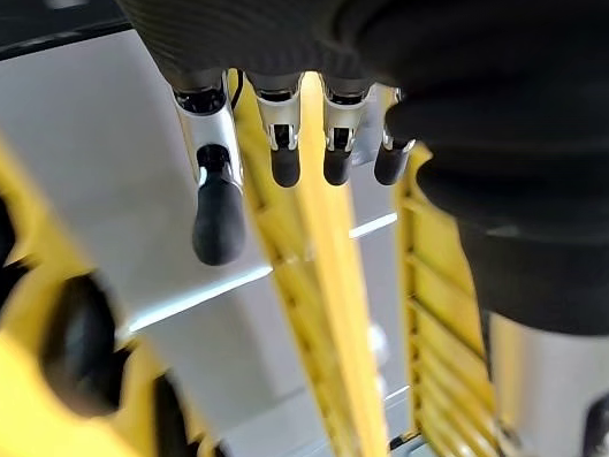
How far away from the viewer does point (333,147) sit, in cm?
19.7cm
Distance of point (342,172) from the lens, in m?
0.215m
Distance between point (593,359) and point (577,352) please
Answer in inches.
0.1in
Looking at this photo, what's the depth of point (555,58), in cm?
4.8cm
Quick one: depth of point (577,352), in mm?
59mm
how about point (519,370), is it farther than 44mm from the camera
yes
